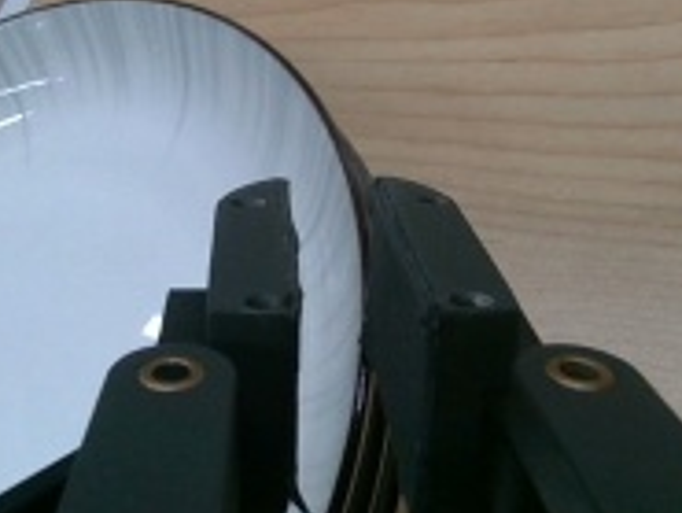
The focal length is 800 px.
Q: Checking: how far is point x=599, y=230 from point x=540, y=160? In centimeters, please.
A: 2.1 centimeters.
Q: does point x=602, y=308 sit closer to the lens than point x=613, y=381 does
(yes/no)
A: No.
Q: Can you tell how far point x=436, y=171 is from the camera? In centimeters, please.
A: 18.3 centimeters.
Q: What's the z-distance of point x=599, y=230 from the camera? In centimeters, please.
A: 16.3 centimeters.
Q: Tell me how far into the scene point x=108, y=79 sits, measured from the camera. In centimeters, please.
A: 18.4 centimeters.
